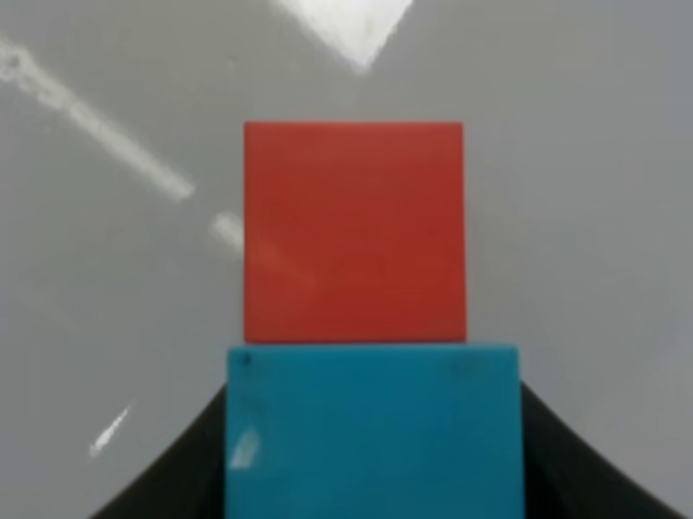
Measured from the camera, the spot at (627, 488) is 0.090 m away.
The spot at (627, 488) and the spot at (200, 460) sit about 0.065 m from each other.
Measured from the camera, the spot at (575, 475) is 0.105 m away.
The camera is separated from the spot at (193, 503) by 0.104 m.
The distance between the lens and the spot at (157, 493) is 0.100 m.
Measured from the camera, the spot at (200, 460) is 0.110 m away.
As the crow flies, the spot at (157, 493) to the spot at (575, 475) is 0.065 m.
